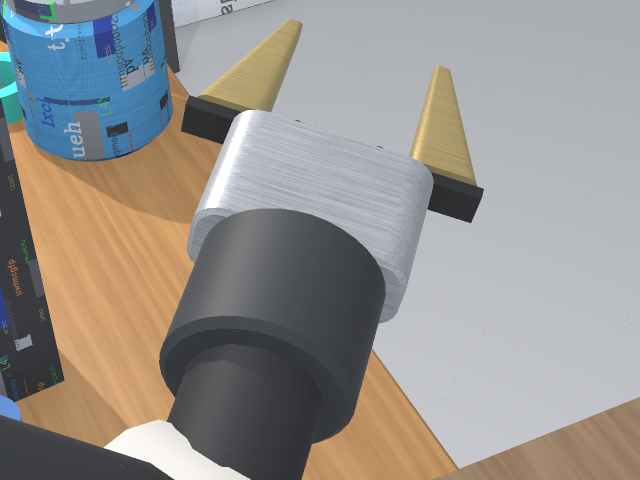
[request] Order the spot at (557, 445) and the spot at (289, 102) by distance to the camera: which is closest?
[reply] The spot at (557, 445).
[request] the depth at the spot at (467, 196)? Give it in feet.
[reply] 1.9 ft.
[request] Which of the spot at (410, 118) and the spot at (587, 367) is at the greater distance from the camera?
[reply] The spot at (410, 118).
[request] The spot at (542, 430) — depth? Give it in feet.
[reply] 5.8 ft.
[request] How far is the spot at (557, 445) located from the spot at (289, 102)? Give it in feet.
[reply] 6.8 ft.
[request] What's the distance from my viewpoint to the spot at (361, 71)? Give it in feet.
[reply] 7.8 ft.
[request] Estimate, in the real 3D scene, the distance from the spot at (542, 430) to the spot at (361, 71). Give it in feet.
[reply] 2.7 ft.
